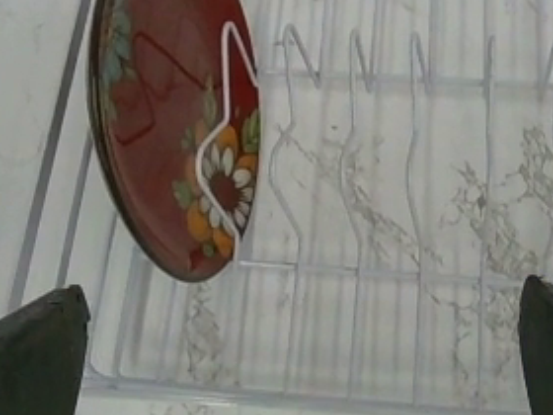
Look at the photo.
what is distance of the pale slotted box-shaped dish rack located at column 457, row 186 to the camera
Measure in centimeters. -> 41.2 cm
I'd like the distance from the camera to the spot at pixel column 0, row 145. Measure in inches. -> 17.3 in
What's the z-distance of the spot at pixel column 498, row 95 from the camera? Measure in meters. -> 0.431 m
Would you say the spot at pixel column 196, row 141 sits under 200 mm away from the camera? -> no
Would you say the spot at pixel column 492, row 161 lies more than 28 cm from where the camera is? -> yes
